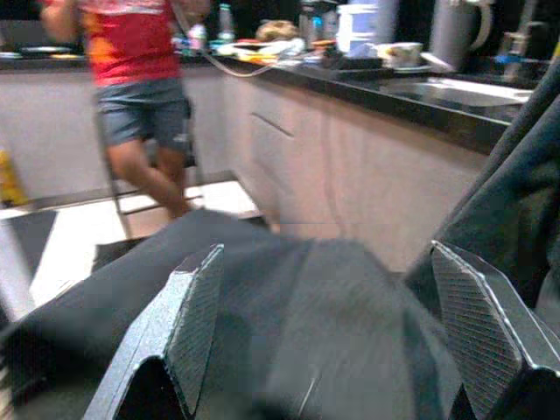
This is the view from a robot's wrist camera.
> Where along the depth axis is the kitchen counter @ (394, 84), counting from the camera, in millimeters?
The kitchen counter @ (394, 84) sits about 931 mm away.
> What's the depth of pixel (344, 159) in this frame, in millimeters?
Somewhere near 1015 mm.
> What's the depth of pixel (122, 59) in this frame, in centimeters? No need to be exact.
The camera is 117 cm from pixel (122, 59).
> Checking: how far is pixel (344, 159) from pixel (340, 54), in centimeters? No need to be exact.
Roughly 32 cm in a straight line.
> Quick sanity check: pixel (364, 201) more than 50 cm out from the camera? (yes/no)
Yes.
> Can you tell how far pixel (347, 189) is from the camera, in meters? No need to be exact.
Pixel (347, 189) sits about 1.02 m away.
